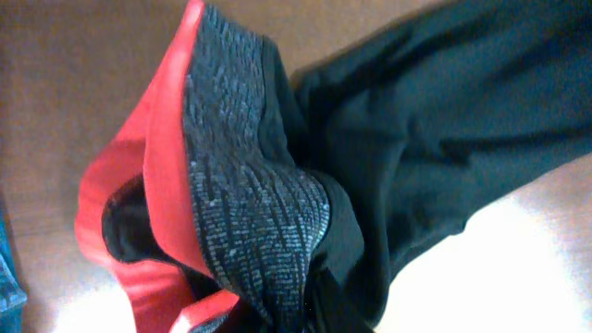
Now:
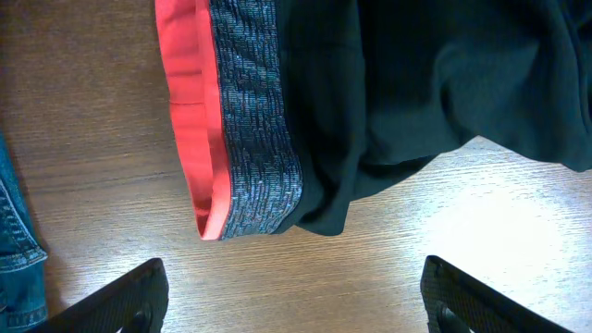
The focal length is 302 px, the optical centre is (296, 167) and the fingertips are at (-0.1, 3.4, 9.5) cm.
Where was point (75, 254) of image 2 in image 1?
[54, 294]
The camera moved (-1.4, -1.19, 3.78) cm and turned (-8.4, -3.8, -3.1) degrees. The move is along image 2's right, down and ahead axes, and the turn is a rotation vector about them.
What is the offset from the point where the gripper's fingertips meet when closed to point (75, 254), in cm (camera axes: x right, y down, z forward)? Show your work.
Match in image 1: (54, 294)
Lens distortion: small
Without the rotation = (54, 294) rotated by (8.4, 3.8, 3.1) degrees = (90, 229)
Parallax in y = 229 - 254 = -25 px
Pixels from centre = 229 - 167 = 62 px
Depth = (focal length * move down - pixels from centre * move ahead) / parallax = (302 * (-1.19) - 62 * 3.78) / (-25) = (-359.38 - 234.36) / (-25) = -593.74 / (-25) = 23.7 cm
Right of the camera ≈ -17.7 cm
Down from the camera ≈ 7.0 cm
Offset = (right, down, depth) - fingertips = (-17.7, 7.0, 23.7) - (-0.1, 3.4, 9.5) = (-17.6, 3.6, 14.2) cm
Between the fingers? no
